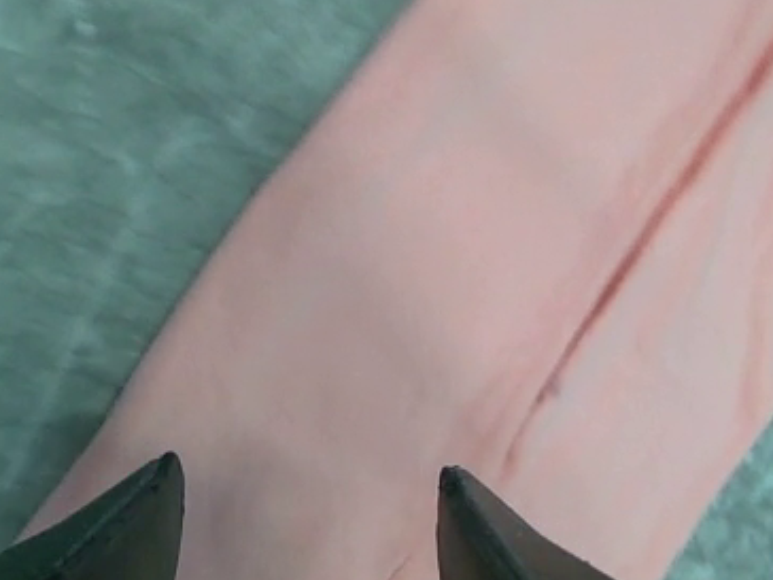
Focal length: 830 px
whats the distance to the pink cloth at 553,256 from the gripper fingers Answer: My estimate: 151 mm.
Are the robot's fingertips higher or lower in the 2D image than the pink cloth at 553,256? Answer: In the 2D image, the robot's fingertips appear lower than the pink cloth at 553,256.
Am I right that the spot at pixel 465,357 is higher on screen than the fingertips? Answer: Yes.
